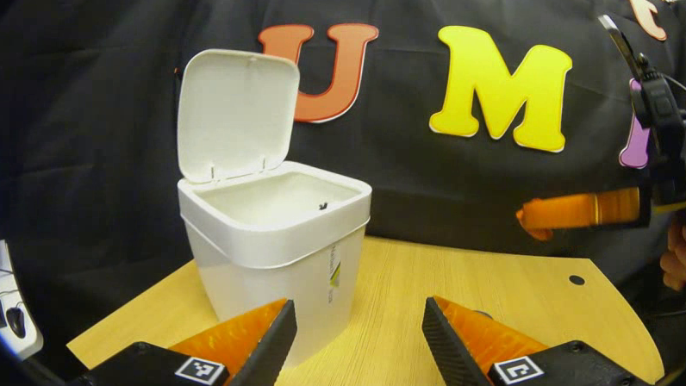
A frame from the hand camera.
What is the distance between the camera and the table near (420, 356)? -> Roughly 0.345 meters.
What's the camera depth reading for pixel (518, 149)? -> Roughly 0.529 meters.
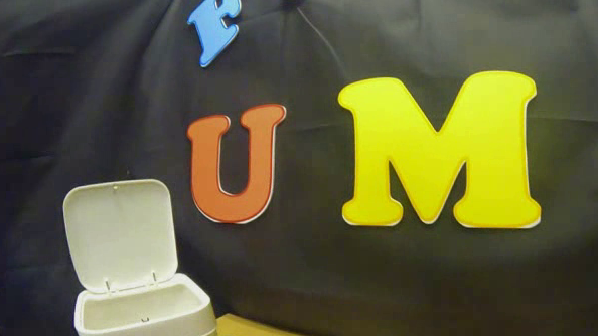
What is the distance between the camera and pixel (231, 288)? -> Roughly 0.765 meters.
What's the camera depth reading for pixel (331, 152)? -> Roughly 0.626 meters.
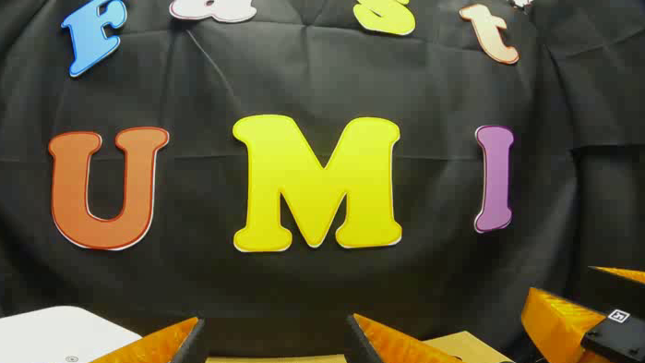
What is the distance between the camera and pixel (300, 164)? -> Roughly 0.571 meters.
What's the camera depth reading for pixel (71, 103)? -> Roughly 0.501 meters.
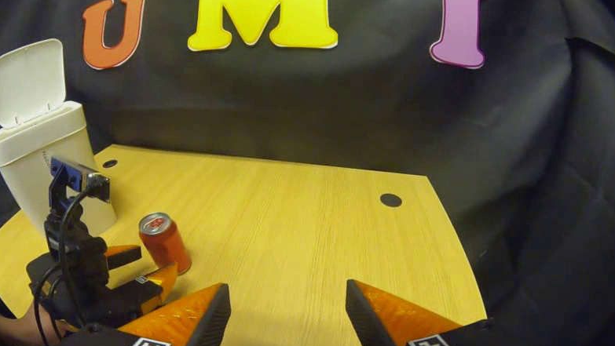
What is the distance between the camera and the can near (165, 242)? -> Roughly 0.298 meters.
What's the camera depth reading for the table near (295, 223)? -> Roughly 0.486 meters.
